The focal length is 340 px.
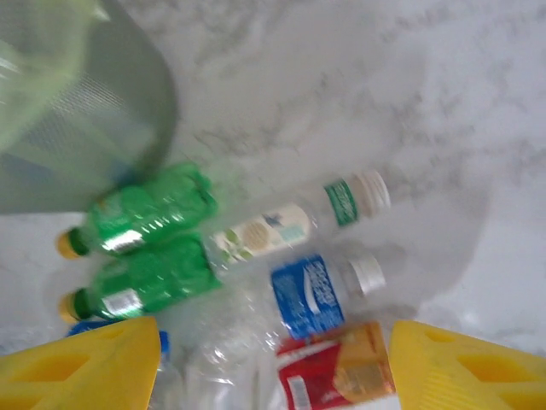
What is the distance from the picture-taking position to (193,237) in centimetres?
30.0

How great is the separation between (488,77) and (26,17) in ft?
1.15

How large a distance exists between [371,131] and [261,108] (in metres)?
0.11

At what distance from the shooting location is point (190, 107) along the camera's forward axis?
0.36 m

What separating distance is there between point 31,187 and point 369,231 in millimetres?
278

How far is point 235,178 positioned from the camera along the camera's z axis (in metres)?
0.34

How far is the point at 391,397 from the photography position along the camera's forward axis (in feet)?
1.00

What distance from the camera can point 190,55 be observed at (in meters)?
0.36

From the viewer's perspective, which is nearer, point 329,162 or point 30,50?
point 30,50

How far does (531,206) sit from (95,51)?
0.37m

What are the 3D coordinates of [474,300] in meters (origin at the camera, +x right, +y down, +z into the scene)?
(0.181, 0.083, 0.299)

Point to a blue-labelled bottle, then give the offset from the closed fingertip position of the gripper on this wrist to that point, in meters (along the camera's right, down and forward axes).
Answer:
(311, 295), offset (0.030, 0.032, 0.169)

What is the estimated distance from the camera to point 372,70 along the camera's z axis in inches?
12.81

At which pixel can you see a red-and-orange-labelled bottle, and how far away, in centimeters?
(337, 376), 26.0 centimeters

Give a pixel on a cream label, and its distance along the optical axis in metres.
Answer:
(286, 224), 0.273 metres

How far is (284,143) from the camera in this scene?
33.6 cm

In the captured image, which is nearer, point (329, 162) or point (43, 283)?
point (329, 162)

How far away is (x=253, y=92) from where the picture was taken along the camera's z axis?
34.5 cm

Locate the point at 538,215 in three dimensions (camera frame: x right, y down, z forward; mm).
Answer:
(235, 7, 294)

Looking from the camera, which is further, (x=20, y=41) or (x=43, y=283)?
(x=43, y=283)
